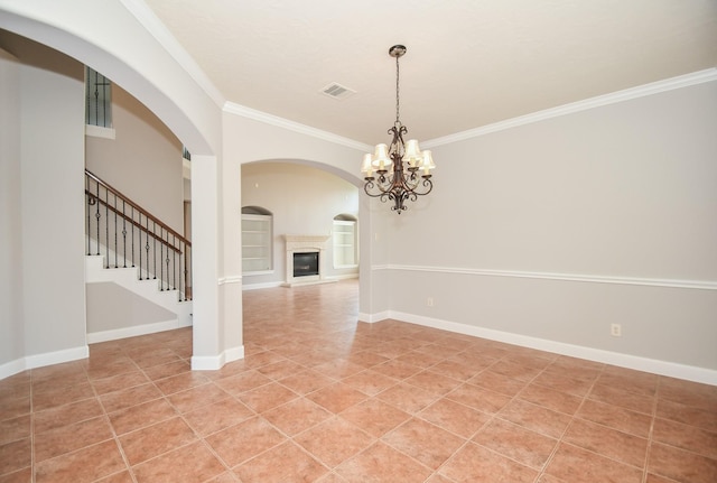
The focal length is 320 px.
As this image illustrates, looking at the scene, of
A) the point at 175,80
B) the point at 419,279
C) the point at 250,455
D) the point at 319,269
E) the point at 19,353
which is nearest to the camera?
the point at 250,455

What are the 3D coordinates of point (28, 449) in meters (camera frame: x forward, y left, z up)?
(2.04, 2.10, -1.32)

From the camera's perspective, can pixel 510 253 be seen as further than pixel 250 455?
Yes

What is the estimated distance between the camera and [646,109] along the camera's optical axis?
10.7ft

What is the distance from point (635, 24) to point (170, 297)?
593cm

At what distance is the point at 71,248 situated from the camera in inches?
141

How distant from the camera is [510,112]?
12.7 ft

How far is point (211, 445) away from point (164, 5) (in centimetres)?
287

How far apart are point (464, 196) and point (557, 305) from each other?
1.83 metres

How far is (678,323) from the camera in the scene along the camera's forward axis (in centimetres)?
311

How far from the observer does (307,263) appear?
401 inches

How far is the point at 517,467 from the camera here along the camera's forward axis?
1896mm

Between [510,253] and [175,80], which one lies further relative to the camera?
[510,253]

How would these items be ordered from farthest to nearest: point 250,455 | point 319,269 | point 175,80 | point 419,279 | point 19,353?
point 319,269 → point 419,279 → point 19,353 → point 175,80 → point 250,455

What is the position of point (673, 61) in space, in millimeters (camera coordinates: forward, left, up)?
(2771, -2719, 1555)

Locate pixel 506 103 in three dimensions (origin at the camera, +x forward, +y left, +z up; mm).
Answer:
(3609, -1667, 1547)

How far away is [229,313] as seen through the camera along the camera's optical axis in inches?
142

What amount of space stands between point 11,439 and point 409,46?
3962 millimetres

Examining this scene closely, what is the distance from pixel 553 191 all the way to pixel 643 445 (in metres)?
2.63

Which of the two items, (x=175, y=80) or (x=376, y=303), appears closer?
(x=175, y=80)

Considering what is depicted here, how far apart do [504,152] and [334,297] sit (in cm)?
492

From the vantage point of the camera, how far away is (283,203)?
9539mm

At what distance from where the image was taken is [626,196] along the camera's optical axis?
3.36m
